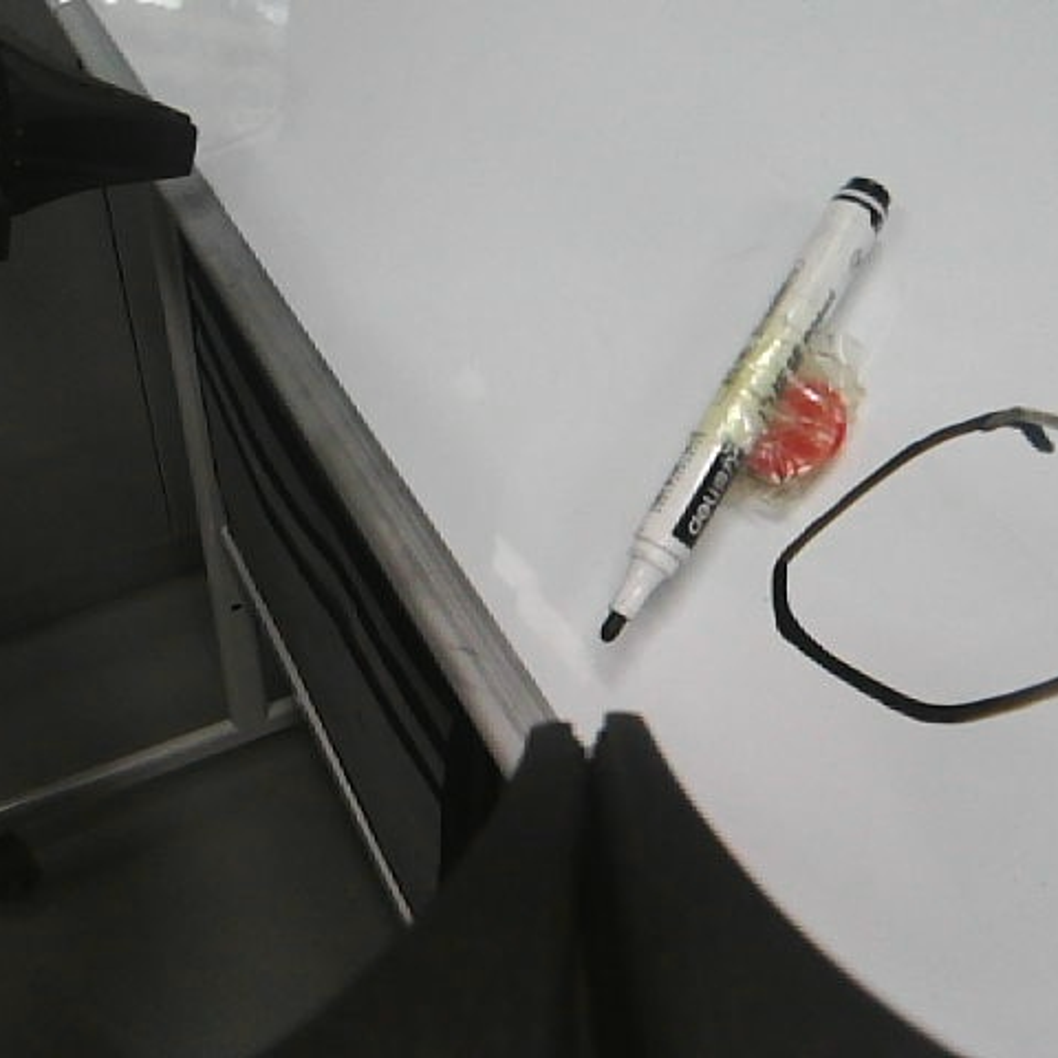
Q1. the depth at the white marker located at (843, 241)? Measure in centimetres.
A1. 28.7 cm

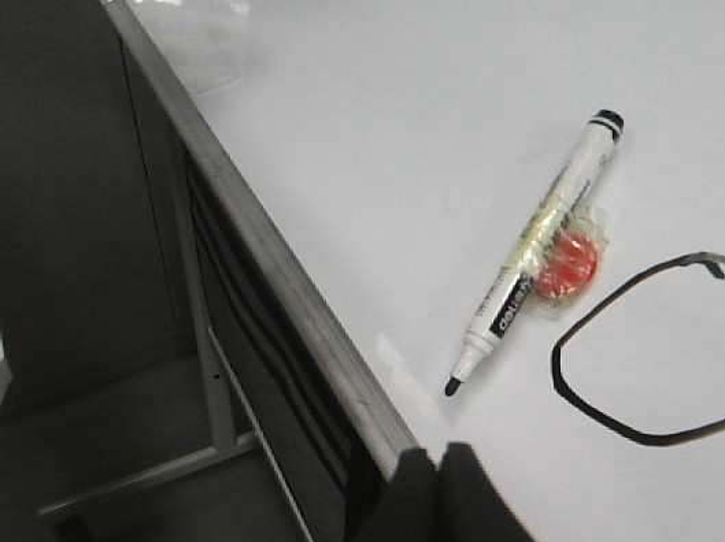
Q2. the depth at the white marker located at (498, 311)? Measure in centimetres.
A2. 27.3 cm

